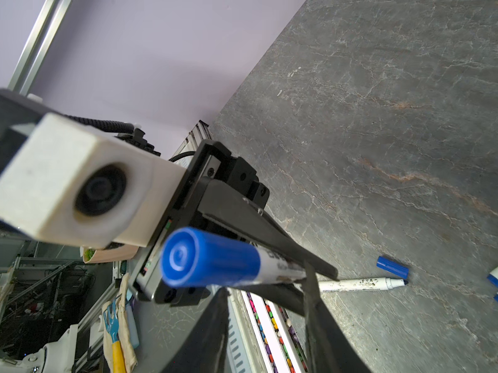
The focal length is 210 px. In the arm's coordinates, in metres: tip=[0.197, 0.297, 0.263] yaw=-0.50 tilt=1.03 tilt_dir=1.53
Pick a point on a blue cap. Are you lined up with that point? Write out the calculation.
Blue cap: at (387, 264)
Going straight down, the gripper lands at: (272, 297)
Gap right in the image ≈ 0.021 m
Gap up in the image ≈ 0.020 m
Image right, in the arm's axes = (cos(yaw), sin(yaw)) = (cos(-0.50), sin(-0.50)) = (0.878, -0.479)
Image up, in the arm's axes = (-sin(yaw), cos(yaw)) = (0.479, 0.878)
Move = gap right × image right + gap up × image up = 0.021 × (0.878, -0.479) + 0.020 × (0.479, 0.878) = (0.028, 0.008) m
New position = tip + move = (0.197, 0.297) + (0.028, 0.008) = (0.225, 0.305) m
Length of the move = √(0.028² + 0.008²) = 0.029 m
Lined up (within 0.02 m)? 0.029 ≥ 0.02, so no
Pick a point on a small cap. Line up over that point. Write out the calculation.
Small cap: at (491, 277)
Going straight down, the gripper lands at: (272, 297)
Gap right in the image ≈ 0.113 m
Gap up in the image ≈ 0.005 m
Image right, in the arm's axes = (cos(yaw), sin(yaw)) = (cos(-0.50), sin(-0.50)) = (0.878, -0.479)
Image up, in the arm's axes = (-sin(yaw), cos(yaw)) = (0.479, 0.878)
Move = gap right × image right + gap up × image up = 0.113 × (0.878, -0.479) + 0.005 × (0.479, 0.878) = (0.102, -0.050) m
New position = tip + move = (0.197, 0.297) + (0.102, -0.050) = (0.299, 0.247) m
Length of the move = √(0.102² + (-0.050)²) = 0.114 m
Lined up before moving (within 0.02 m)? 0.114 ≥ 0.02, so no
